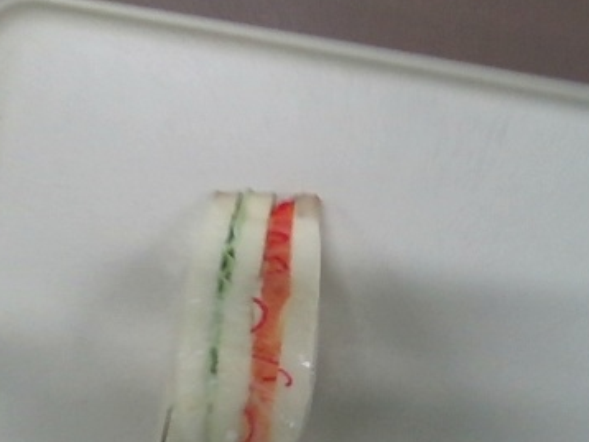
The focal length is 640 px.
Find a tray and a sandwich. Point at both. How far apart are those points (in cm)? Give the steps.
Tray: pixel (484, 255), depth: about 27.8 cm
Sandwich: pixel (241, 377), depth: about 22.1 cm
Gap in the image plane: about 11.7 cm
Depth gap = 27.8 - 22.1 = 5.7 cm
Total distance = sqrt(gap in the image plane^2 + depth gap^2) = sqrt(11.7^2 + 5.7^2) = 13.0 cm
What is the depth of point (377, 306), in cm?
28.6
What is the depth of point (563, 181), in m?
0.27
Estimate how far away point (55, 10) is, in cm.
26.8
